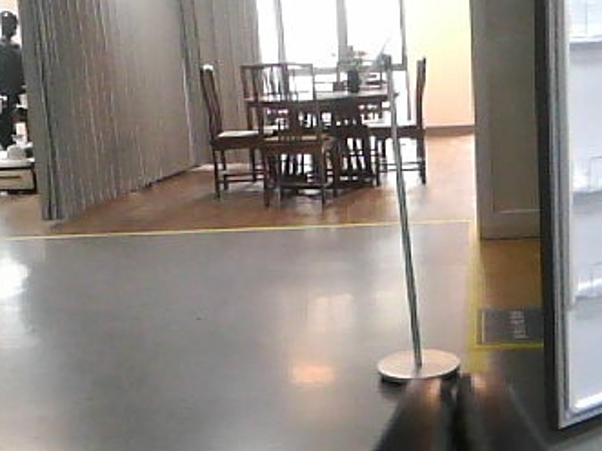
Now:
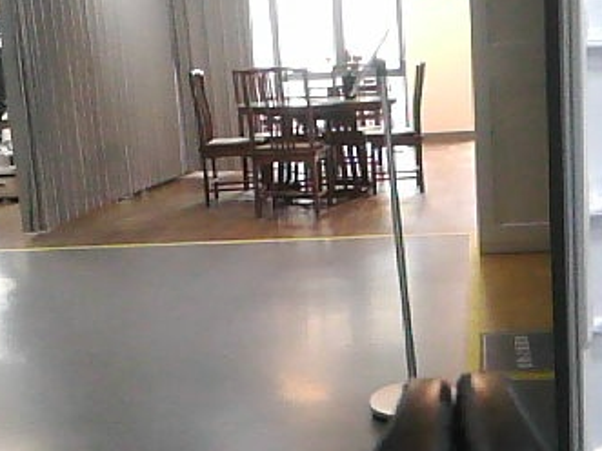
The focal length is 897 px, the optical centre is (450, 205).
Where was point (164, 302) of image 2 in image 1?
[182, 284]
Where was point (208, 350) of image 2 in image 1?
[226, 324]
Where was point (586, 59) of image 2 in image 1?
[570, 54]
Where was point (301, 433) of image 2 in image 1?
[315, 394]
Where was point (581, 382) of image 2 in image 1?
[566, 341]
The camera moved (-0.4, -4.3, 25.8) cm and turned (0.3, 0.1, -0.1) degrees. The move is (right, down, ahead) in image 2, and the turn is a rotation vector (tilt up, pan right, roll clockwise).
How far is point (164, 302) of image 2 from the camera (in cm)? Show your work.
In image 1: (182, 284)
Lens distortion: small
With the camera's turn undone = (182, 284) rotated by (-0.3, -0.1, 0.1) degrees = (180, 288)
Disparity in x = 180 - 164 = 16 px
Pixels from centre = 180 - 450 = -270 px
Depth = (focal length * move right - pixels from centre * move ahead) / disparity = (897 * (-0.4) - (-270) * 25.8) / 16 = (-358.8 - (-6966)) / 16 = 6607.2 / 16 = 412.9 cm
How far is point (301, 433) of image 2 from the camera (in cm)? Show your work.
In image 1: (315, 394)
Lens distortion: small
With the camera's turn undone = (315, 394) rotated by (-0.3, -0.1, 0.1) degrees = (313, 399)
Disparity in y = 399 - 433 = -34 px
Pixels from centre = 399 - 205 = 194 px
Depth = (focal length * move down - pixels from centre * move ahead) / disparity = (897 * (-4.3) - 194 * 25.8) / (-34) = (-3857.1 - 5005.2) / (-34) = -8862.3 / (-34) = 260.7 cm
